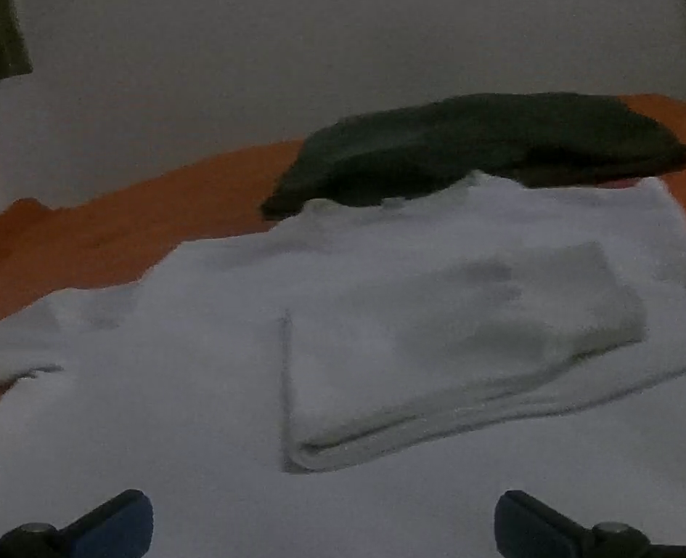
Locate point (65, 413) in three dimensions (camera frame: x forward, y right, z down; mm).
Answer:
(314, -183, 82)

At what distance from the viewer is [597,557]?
2.90 inches

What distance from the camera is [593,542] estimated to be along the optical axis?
0.278 feet

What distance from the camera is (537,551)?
0.332 ft

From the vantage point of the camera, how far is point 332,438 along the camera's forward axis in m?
0.23

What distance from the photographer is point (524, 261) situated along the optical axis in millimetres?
317

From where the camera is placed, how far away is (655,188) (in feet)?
1.19

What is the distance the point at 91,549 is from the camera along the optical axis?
0.09 m

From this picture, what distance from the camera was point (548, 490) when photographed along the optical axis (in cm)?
18.2

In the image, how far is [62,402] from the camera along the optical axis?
0.33 m
